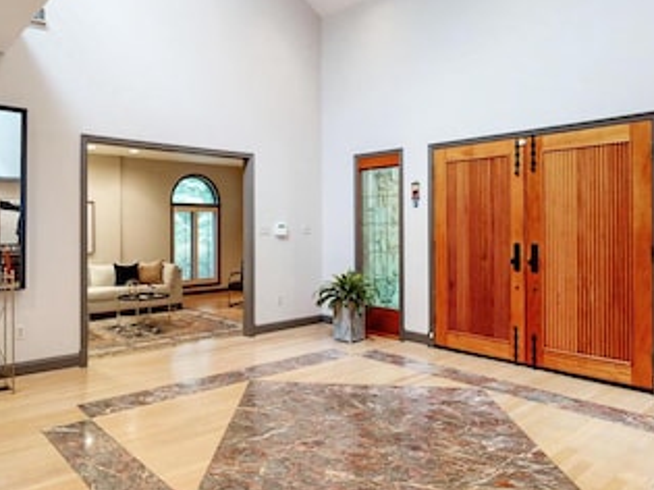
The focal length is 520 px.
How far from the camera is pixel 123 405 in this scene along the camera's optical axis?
3751mm

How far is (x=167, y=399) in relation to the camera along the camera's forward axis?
13.0ft

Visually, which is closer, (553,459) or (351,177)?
(553,459)

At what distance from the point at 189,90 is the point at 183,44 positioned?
0.50m

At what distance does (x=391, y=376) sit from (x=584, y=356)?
5.48 feet

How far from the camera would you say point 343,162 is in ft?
22.6

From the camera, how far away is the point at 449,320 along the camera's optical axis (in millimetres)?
5987

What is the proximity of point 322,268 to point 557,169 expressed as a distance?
306 cm

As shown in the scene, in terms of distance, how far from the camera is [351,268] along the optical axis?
270 inches

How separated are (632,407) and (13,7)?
525cm

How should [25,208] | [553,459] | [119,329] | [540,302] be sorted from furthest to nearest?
[119,329] > [540,302] > [25,208] > [553,459]

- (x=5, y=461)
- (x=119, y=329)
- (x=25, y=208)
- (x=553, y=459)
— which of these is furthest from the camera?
(x=119, y=329)

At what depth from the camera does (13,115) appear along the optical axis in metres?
4.03

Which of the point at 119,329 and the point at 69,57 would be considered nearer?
the point at 69,57

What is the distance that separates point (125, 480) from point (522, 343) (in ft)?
13.2

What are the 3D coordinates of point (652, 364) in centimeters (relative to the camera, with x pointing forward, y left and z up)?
(479, -249, -93)

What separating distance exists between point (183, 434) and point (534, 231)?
147 inches

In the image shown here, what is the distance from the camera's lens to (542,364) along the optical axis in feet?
17.6

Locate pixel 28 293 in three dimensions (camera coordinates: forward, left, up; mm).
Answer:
(4251, 2660, -436)

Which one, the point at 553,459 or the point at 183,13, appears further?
the point at 183,13

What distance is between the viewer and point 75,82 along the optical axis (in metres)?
4.52

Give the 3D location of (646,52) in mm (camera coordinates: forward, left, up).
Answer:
(4760, -2499, 1572)

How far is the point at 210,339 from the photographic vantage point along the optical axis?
6.15 meters
